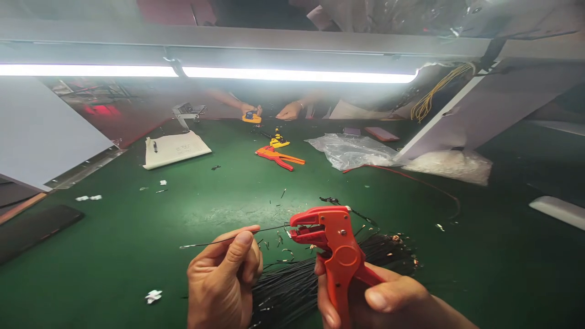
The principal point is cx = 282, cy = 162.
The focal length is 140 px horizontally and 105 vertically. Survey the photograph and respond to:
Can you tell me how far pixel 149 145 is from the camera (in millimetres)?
538

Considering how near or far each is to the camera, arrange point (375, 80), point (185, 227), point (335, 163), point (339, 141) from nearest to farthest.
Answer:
point (375, 80) < point (185, 227) < point (335, 163) < point (339, 141)

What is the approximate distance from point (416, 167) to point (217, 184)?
1.983ft

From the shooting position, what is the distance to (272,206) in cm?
34.0

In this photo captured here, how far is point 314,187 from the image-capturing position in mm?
391

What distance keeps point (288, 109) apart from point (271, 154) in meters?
0.287

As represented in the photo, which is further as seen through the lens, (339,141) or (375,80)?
(339,141)

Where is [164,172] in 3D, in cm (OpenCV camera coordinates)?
(-35.4, 3.8, 43.3)

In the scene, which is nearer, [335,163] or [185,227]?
[185,227]

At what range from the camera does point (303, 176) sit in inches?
16.67

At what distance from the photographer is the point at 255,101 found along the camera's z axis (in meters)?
0.695

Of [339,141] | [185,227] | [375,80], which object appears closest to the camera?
[375,80]

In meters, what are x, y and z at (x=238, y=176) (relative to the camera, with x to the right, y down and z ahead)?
(-0.128, 0.050, 0.424)

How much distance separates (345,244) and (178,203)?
14.51 inches

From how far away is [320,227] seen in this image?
158mm

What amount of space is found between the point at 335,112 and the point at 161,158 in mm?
1076

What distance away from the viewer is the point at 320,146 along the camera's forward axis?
0.516 meters

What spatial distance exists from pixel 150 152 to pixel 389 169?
0.798 m

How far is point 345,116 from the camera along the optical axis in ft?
3.296

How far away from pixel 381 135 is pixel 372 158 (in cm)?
27.2

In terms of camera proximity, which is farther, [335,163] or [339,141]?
[339,141]

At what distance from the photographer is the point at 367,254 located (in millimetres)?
252

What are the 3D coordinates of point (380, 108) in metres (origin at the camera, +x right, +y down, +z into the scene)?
(0.597, -0.442, 0.876)
